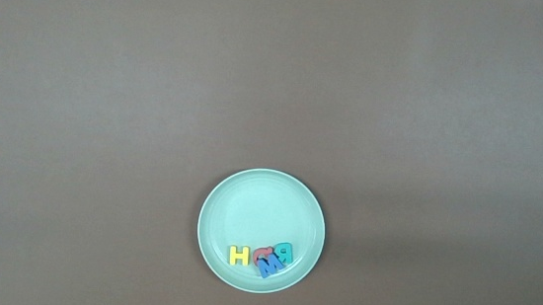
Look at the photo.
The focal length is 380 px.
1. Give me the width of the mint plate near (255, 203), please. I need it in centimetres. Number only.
20.1
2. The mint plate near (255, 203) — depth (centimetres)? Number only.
61.7
